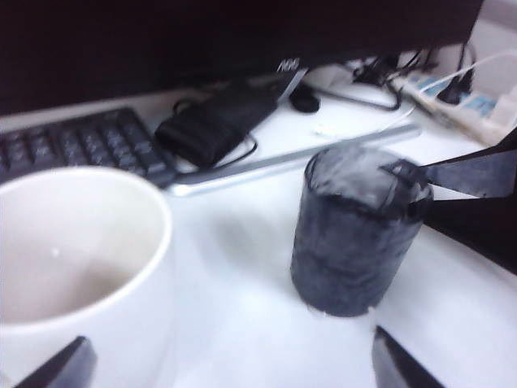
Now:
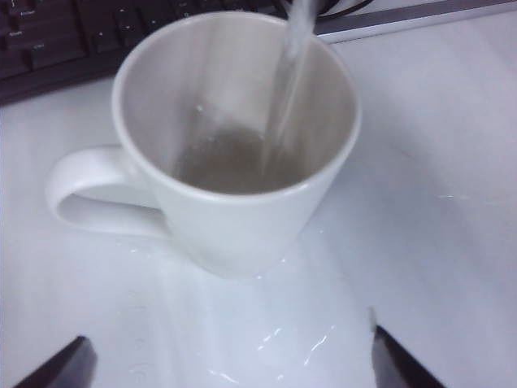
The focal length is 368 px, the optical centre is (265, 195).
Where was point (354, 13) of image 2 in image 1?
[238, 162]
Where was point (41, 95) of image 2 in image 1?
out of view
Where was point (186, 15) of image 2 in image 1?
hidden
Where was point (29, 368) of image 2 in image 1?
out of view
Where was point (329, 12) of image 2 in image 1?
[218, 164]
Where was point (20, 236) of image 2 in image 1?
out of view
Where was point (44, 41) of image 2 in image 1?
out of view
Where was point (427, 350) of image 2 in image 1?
out of view
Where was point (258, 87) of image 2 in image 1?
[109, 226]
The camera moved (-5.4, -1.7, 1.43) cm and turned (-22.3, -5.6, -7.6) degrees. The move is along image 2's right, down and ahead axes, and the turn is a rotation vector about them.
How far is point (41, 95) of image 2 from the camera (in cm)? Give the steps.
Same point in image 1: out of view, so can't triangulate
Depth ≈ 26.8 cm
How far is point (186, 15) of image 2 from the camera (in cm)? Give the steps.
Same point in image 1: hidden, so can't triangulate
Depth ≈ 27.8 cm
